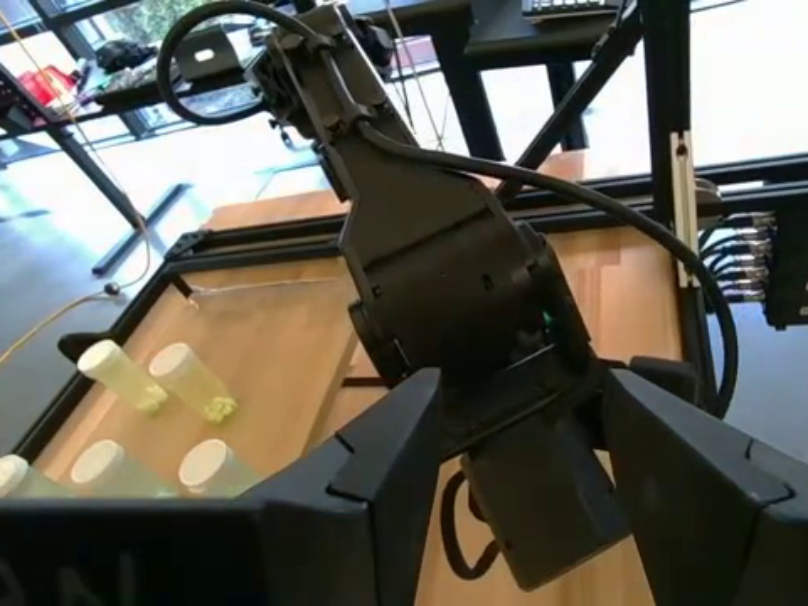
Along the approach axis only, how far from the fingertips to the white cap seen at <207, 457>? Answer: approx. 139mm
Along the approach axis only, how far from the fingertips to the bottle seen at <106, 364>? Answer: approx. 235mm
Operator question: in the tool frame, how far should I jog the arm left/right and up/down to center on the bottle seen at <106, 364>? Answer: 261mm to the left / 106mm down
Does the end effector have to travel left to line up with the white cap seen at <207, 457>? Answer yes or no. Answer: yes
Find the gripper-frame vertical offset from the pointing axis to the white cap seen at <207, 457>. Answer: 112mm down
